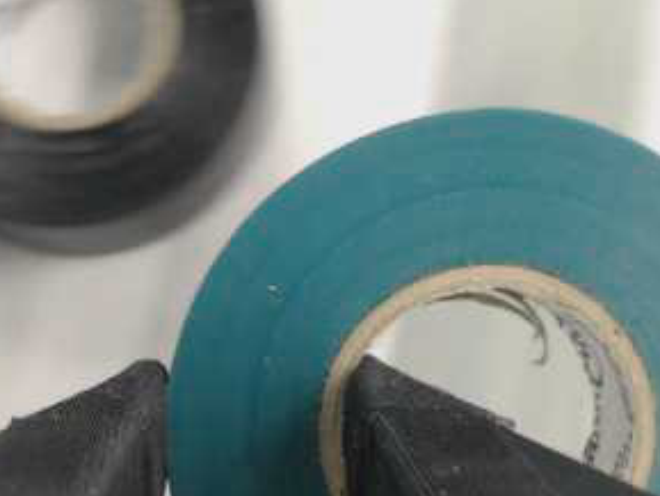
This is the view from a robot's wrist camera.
[INFO] est. distance pixel (300, 10) to pixel (291, 94) (centimeters): 1.7
[INFO] pixel (300, 10) depth estimate (centimeters): 27.1
[INFO] pixel (291, 94) observed depth (centimeters): 26.6
[INFO] camera depth of pixel (115, 284) (centimeters): 25.7
[INFO] nearest to cam (pixel (435, 245)|pixel (626, 92)): pixel (435, 245)
[INFO] depth to pixel (387, 83) (centimeters): 26.7
